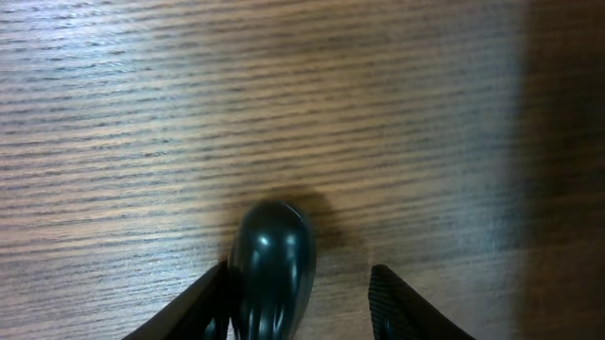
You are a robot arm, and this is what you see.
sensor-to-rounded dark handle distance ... 8 cm.
